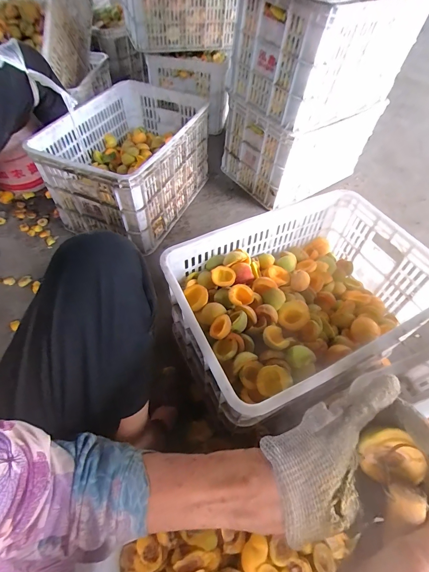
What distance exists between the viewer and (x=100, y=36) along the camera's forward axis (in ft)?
4.181

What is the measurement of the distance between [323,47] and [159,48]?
2.602 feet

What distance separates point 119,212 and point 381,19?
0.810 m

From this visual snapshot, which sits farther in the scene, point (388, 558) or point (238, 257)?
point (238, 257)

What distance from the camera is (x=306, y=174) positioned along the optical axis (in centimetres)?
103.2

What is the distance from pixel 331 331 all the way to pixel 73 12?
1.161 meters

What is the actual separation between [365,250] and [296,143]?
39.4 centimetres

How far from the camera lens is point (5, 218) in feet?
3.203

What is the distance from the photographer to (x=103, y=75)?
1.095 m

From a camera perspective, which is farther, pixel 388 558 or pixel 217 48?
pixel 217 48

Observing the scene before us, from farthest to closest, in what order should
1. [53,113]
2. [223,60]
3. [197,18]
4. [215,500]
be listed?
[223,60]
[197,18]
[53,113]
[215,500]

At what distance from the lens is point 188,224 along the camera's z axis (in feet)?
3.505

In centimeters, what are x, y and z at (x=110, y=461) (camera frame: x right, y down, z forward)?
(-9.6, 16.3, 26.8)

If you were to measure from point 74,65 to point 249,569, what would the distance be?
1.344 m

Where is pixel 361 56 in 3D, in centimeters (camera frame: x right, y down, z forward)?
(38.4, -60.0, 75.7)

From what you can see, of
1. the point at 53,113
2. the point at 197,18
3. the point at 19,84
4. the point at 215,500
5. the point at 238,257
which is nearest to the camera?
the point at 215,500

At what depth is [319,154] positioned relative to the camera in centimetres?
99.6

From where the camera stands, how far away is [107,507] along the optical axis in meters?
0.246

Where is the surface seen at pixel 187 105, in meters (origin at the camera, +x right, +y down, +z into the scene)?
(-0.095, -0.646, 1.033)

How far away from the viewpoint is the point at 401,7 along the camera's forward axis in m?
0.721

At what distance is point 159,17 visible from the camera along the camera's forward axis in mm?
1002

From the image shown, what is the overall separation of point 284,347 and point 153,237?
53.8 cm
